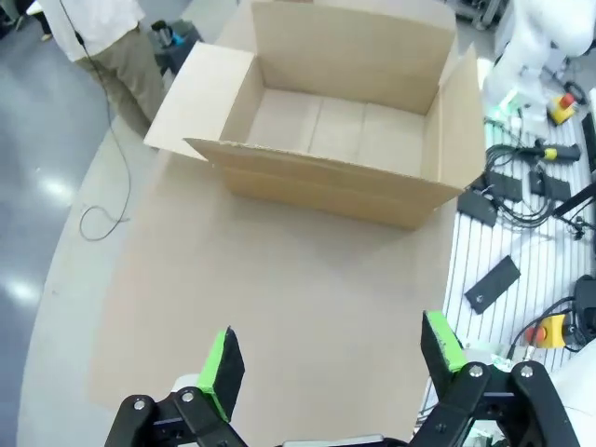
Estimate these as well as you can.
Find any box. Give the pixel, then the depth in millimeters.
[340, 130], 638 mm
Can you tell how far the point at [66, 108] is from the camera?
1880 mm.
